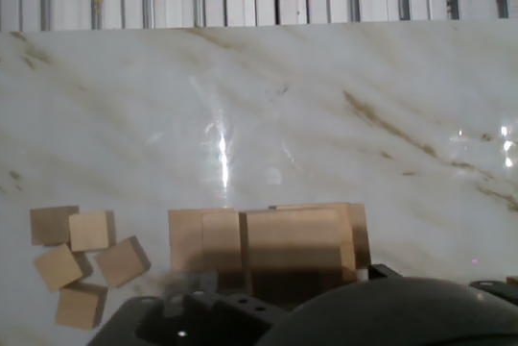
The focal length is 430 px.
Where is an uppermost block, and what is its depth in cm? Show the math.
Position in the image: (50, 227)
Edge pixels: (53, 208), (56, 243)
Span in the image = sqrt((56 - 53)^2 + (243 - 208)^2) = 35 px
Real span ≈ 2.8 cm
Depth = focal length * real span / span in the image = 430 * 2.8 / 35 = 34.4 cm
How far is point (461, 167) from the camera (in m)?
0.38
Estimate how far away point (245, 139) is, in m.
0.38
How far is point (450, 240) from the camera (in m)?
0.38
